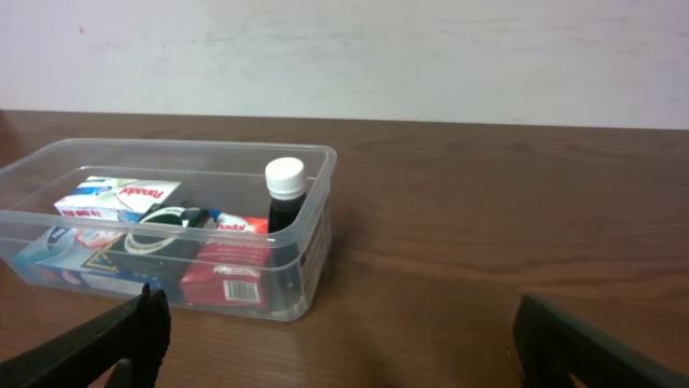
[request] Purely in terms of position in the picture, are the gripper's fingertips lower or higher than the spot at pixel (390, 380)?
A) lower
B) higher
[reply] B
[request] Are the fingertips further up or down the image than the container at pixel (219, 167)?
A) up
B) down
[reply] B
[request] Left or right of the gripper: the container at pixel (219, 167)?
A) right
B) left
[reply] B
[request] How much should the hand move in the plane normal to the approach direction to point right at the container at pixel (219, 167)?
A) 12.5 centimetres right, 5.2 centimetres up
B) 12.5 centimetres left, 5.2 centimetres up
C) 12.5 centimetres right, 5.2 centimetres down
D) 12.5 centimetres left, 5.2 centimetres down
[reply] D
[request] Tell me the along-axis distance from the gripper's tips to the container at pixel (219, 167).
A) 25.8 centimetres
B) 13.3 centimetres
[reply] A
